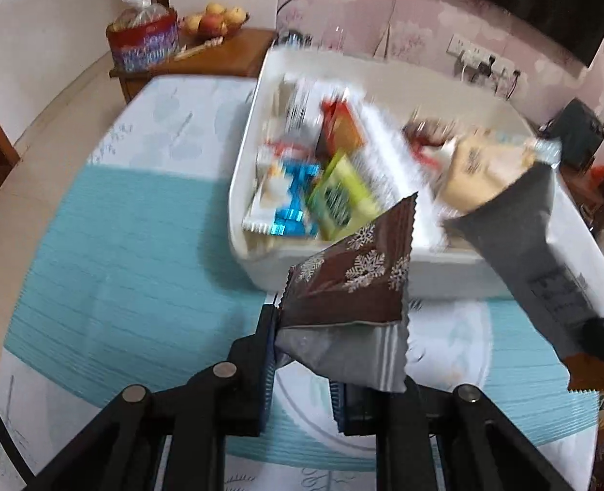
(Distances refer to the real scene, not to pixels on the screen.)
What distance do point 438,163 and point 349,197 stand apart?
0.447ft

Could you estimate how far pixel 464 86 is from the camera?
0.281 metres

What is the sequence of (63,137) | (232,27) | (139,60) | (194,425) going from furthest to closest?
(63,137)
(232,27)
(139,60)
(194,425)

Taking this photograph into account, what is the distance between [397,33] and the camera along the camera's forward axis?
3.160ft

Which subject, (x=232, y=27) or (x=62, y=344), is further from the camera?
(x=232, y=27)

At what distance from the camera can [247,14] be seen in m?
0.808

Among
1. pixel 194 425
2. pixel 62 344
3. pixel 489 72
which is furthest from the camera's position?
pixel 489 72

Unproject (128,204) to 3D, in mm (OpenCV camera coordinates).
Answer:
(-168, -39, 252)

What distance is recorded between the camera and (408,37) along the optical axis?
3.178ft

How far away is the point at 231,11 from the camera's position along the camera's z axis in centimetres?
77.8

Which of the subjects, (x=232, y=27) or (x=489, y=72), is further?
(x=489, y=72)

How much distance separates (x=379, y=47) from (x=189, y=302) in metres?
1.282

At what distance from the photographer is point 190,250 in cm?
23.7

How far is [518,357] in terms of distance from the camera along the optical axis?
0.701 ft

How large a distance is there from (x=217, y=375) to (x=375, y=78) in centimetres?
32.7

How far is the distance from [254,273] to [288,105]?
0.182 meters

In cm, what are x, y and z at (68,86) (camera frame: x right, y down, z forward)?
(-162.1, -109.8, 136.9)

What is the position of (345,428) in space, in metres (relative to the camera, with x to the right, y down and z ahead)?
(0.012, 0.048, 0.068)

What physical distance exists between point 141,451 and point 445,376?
0.732ft

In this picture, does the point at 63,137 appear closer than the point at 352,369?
No

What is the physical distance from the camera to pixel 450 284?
7.61 inches

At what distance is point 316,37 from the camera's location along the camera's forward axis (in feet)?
3.444

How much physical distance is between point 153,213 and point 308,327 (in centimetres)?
22.2
